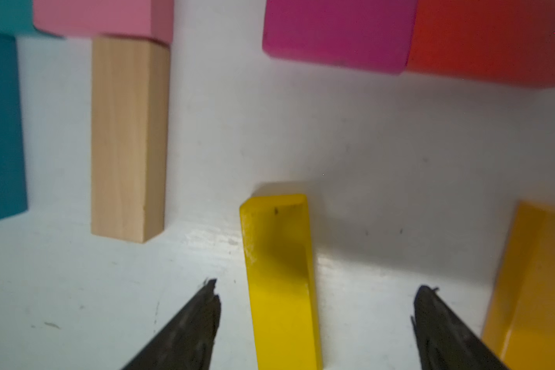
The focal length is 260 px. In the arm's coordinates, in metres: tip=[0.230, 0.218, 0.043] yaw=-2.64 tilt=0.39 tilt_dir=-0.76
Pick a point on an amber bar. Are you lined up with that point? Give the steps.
Amber bar: pixel (545, 283)
Going straight down, the gripper lands at: (327, 255)
Offset right in the picture ≈ 0.089 m
Offset up in the picture ≈ 0.000 m
Picture right, in the arm's axes = (cos(yaw), sin(yaw)) = (cos(-2.64), sin(-2.64)) = (-0.877, -0.481)
Picture up, in the arm's axes = (-sin(yaw), cos(yaw)) = (0.481, -0.877)
Move = offset right × picture right + offset up × picture up = 0.089 × (-0.877, -0.481) + 0.000 × (0.481, -0.877) = (-0.078, -0.043) m
Goal = tip + move = (0.230, 0.218) + (-0.078, -0.043) = (0.152, 0.175) m
Distance to move = √((-0.078)² + (-0.043)²) = 0.089 m
Lined up (within 0.02 m)? 0.089 ≥ 0.02, so no
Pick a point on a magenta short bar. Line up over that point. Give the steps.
Magenta short bar: pixel (334, 24)
Going straight down, the gripper lands at: (327, 255)
Offset right in the picture ≈ 0.001 m
Offset up in the picture ≈ 0.098 m
Picture right, in the arm's axes = (cos(yaw), sin(yaw)) = (cos(-2.64), sin(-2.64)) = (-0.877, -0.481)
Picture up, in the arm's axes = (-sin(yaw), cos(yaw)) = (0.481, -0.877)
Move = offset right × picture right + offset up × picture up = 0.001 × (-0.877, -0.481) + 0.098 × (0.481, -0.877) = (0.046, -0.086) m
Goal = tip + move = (0.230, 0.218) + (0.046, -0.086) = (0.276, 0.132) m
Distance to move = √(0.046² + (-0.086)²) = 0.098 m
Lined up already (within 0.02 m)? 0.098 ≥ 0.02, so no
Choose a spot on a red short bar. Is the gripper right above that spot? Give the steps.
Red short bar: pixel (496, 36)
Going straight down, the gripper lands at: (327, 255)
Offset right in the picture ≈ 0.063 m
Offset up in the picture ≈ 0.092 m
Picture right, in the arm's axes = (cos(yaw), sin(yaw)) = (cos(-2.64), sin(-2.64)) = (-0.877, -0.481)
Picture up, in the arm's axes = (-sin(yaw), cos(yaw)) = (0.481, -0.877)
Move = offset right × picture right + offset up × picture up = 0.063 × (-0.877, -0.481) + 0.092 × (0.481, -0.877) = (-0.011, -0.111) m
Goal = tip + move = (0.230, 0.218) + (-0.011, -0.111) = (0.219, 0.107) m
Distance to move = √((-0.011)² + (-0.111)²) = 0.112 m
Lined up (within 0.02 m)? 0.112 ≥ 0.02, so no
